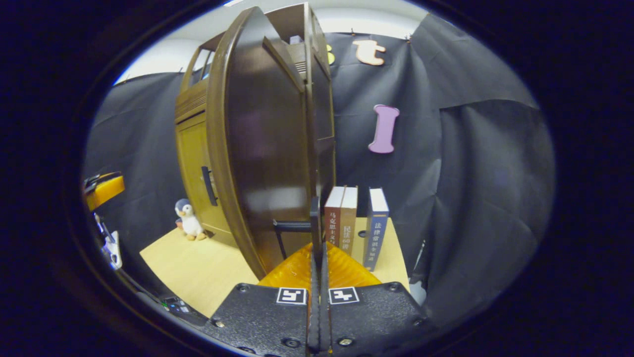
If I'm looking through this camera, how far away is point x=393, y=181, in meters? Approximately 0.835 m
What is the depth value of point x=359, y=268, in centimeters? Approximately 8.7 cm
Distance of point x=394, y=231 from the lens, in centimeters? Approximately 62.3 cm
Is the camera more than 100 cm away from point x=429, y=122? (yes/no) No
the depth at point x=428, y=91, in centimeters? Approximately 59.9 cm
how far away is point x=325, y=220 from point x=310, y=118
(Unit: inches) Approximately 11.5 in
